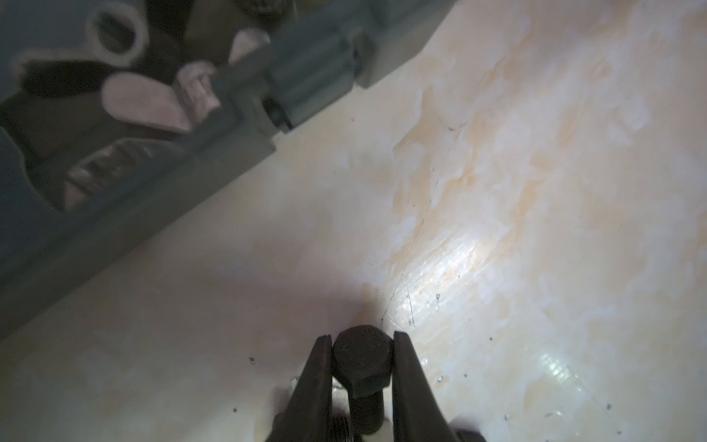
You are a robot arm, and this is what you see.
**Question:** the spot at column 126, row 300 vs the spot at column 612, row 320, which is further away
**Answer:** The spot at column 612, row 320.

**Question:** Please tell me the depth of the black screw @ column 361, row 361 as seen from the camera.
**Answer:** 8.6 cm.

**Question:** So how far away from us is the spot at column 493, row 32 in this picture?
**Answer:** 10.3 cm.

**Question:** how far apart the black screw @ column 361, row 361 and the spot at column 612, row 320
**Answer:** 12.7 cm.

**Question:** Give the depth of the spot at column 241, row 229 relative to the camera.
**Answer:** 9.9 cm.

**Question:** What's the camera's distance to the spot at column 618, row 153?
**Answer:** 11.3 cm.

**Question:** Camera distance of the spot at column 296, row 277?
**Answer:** 10.3 cm.

